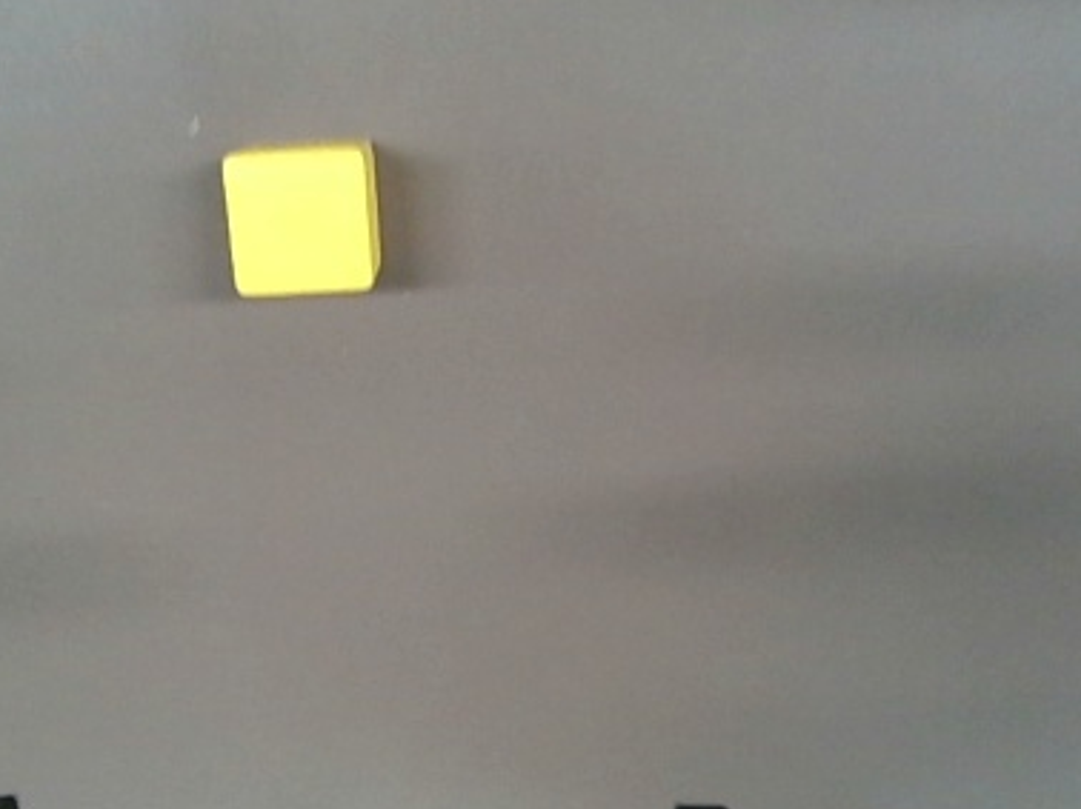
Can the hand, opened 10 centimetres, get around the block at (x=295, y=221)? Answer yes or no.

Yes.

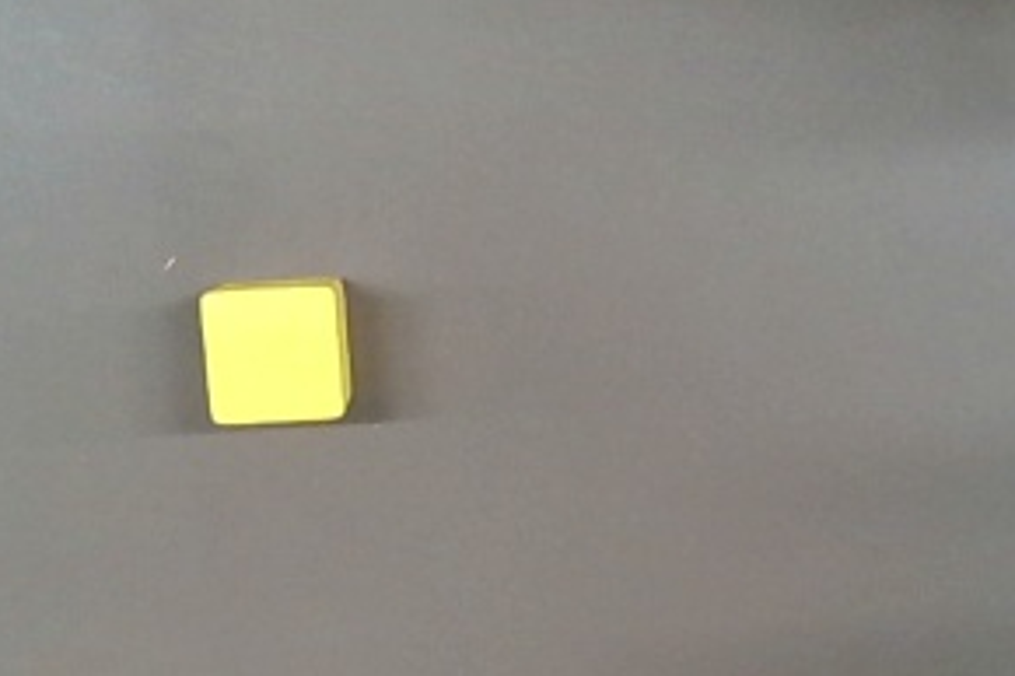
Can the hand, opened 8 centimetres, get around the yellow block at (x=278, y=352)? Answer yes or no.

Yes.

